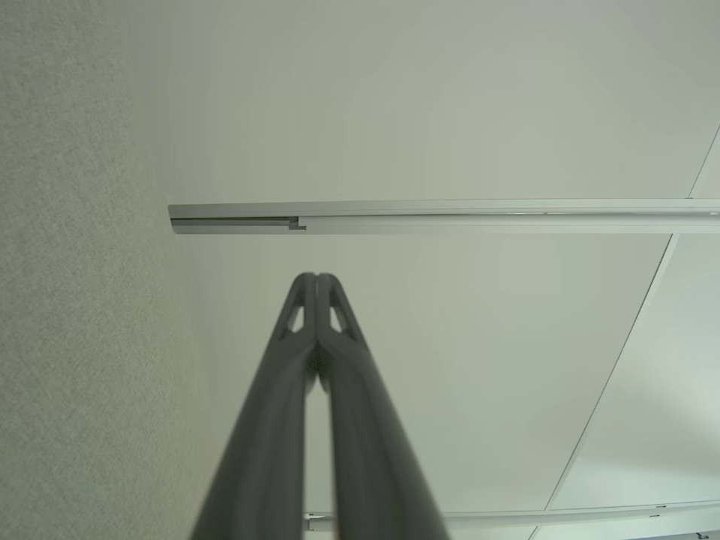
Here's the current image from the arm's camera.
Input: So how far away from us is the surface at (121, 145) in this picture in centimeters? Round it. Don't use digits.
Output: twenty-nine centimetres
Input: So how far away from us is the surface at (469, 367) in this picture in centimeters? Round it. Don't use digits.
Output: ninety-three centimetres
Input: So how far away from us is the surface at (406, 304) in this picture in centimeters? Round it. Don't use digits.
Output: eighty-four centimetres
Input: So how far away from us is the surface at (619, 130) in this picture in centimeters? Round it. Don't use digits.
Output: sixty-nine centimetres
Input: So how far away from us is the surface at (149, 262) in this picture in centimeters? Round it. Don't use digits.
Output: thirty-four centimetres
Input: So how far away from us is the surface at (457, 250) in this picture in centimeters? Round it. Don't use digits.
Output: seventy-eight centimetres
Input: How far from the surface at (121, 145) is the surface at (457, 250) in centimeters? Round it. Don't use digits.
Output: sixty-four centimetres
